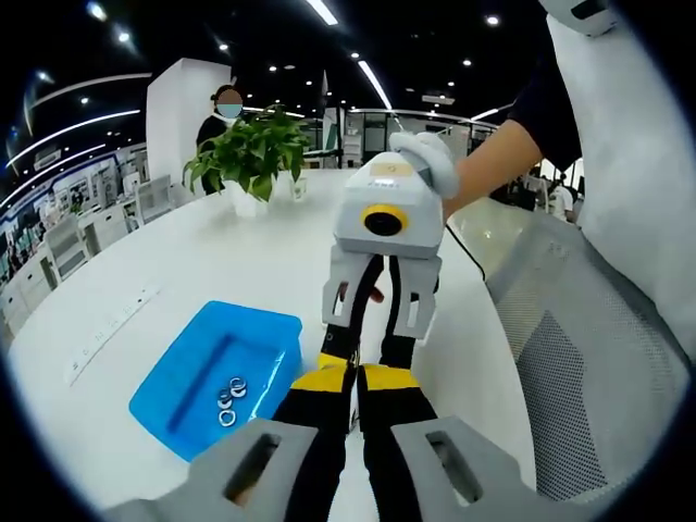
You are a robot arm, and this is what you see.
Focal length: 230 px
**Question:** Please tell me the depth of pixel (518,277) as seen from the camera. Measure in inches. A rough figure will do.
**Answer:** 12 in

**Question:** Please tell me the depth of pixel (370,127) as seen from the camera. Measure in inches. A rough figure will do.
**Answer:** 197 in

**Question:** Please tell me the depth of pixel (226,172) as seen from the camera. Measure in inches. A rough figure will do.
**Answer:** 20 in

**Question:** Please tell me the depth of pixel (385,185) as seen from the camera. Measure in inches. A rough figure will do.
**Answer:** 5 in

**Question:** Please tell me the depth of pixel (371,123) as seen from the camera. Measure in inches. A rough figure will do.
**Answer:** 195 in

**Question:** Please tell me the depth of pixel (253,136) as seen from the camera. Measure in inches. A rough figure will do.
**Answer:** 20 in

